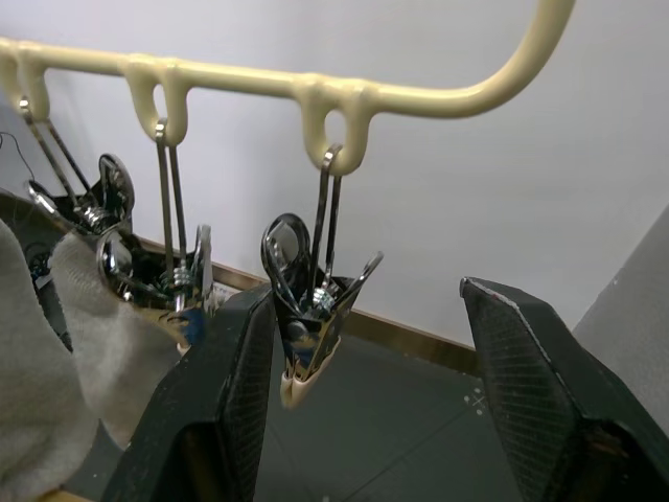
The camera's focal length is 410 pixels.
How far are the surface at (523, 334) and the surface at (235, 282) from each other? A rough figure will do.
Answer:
Approximately 1079 millimeters.
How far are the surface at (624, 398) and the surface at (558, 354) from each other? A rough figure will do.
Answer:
Approximately 11 millimeters.
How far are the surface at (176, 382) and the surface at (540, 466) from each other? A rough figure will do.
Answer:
Approximately 62 millimeters.
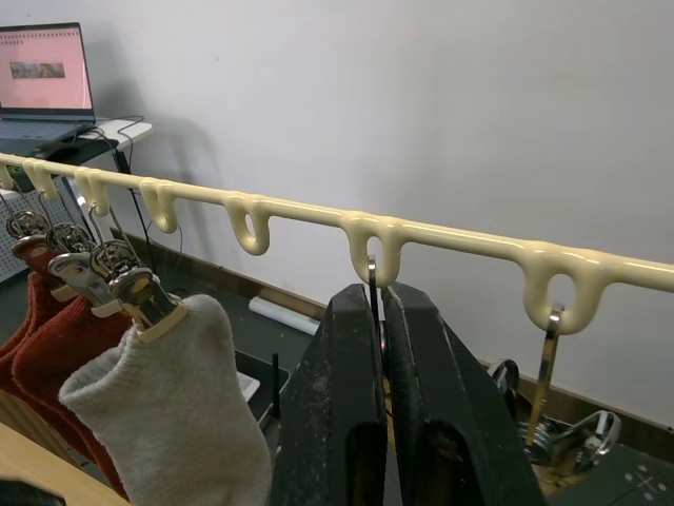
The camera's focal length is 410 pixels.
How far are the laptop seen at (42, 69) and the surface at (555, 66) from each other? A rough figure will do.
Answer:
Approximately 1149 millimeters.
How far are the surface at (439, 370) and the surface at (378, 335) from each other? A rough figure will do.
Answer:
Approximately 14 millimeters.
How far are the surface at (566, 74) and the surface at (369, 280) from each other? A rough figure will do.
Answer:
Approximately 742 millimeters.
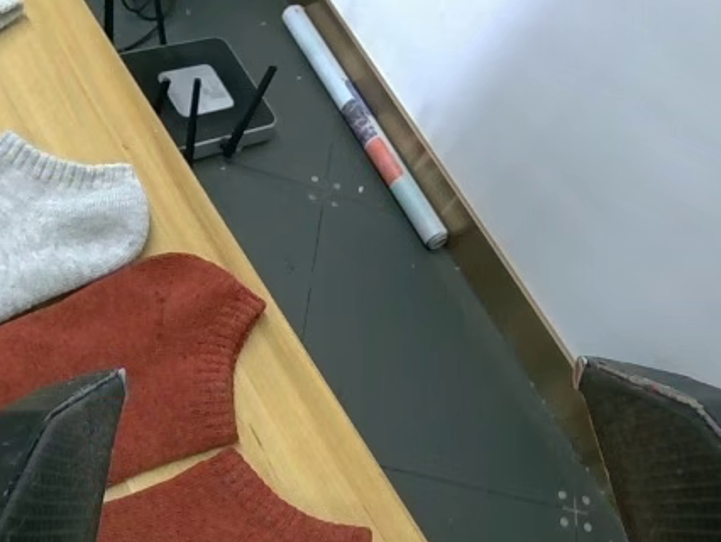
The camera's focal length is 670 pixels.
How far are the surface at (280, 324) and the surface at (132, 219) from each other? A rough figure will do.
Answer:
Approximately 96 millimeters.
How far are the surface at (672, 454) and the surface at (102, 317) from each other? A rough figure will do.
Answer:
Approximately 273 millimeters.
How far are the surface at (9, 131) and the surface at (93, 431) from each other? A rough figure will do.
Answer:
Approximately 304 millimeters.
